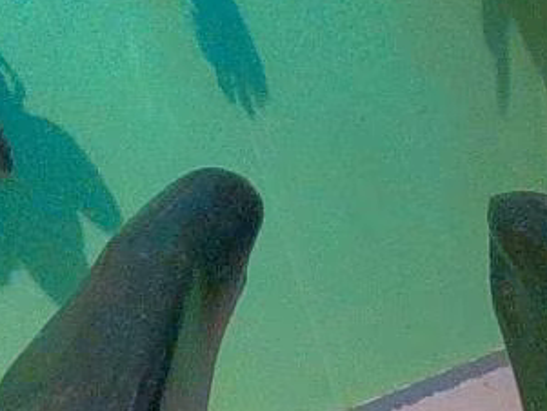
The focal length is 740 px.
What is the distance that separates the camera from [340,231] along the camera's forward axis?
30.8 centimetres

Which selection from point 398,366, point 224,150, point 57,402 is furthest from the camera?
point 398,366

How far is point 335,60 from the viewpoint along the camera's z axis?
0.886ft

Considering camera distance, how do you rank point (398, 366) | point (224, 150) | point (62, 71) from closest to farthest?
1. point (62, 71)
2. point (224, 150)
3. point (398, 366)

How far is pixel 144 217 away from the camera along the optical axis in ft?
0.286

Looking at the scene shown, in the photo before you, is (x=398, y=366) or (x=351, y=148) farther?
(x=398, y=366)

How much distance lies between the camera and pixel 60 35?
244mm

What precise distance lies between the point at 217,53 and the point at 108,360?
20.4cm

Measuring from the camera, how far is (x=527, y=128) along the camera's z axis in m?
0.303

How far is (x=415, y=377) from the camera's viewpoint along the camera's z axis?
1.193 ft

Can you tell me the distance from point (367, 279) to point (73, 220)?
0.125 metres

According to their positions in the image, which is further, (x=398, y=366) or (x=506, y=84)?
(x=398, y=366)

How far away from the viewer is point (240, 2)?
252 millimetres

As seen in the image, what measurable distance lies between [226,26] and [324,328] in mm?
144

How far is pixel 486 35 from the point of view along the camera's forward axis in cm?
27.8

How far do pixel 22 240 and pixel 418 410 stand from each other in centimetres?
21.3

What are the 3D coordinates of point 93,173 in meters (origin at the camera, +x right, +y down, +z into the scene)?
(-0.065, -0.012, 0.271)

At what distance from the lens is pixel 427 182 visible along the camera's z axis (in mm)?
305

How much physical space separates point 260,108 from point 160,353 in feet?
0.695

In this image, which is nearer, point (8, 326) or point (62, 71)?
point (62, 71)

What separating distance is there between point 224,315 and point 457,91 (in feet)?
0.709

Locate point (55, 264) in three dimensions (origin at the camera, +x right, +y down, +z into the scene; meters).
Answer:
(-0.082, 0.022, 0.286)

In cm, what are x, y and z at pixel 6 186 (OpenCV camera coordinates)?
(-9.4, -0.7, 26.6)
